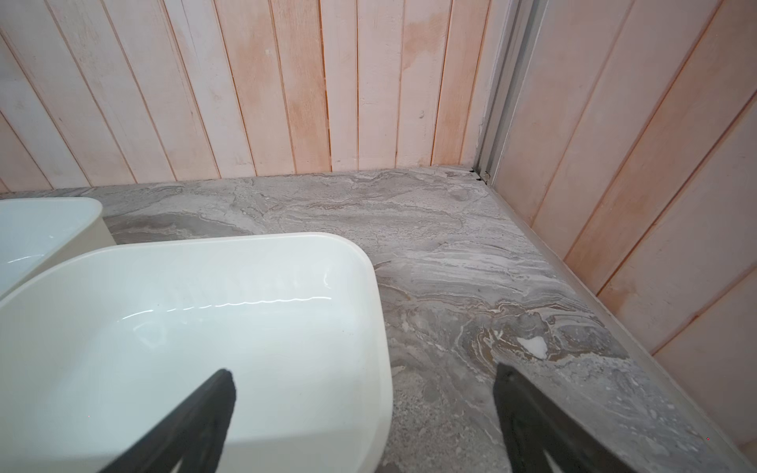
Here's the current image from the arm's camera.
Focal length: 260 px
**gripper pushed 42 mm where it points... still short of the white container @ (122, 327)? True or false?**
true

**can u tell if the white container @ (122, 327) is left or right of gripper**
left

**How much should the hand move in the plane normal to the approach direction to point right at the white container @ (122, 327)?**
196 mm left / 78 mm down

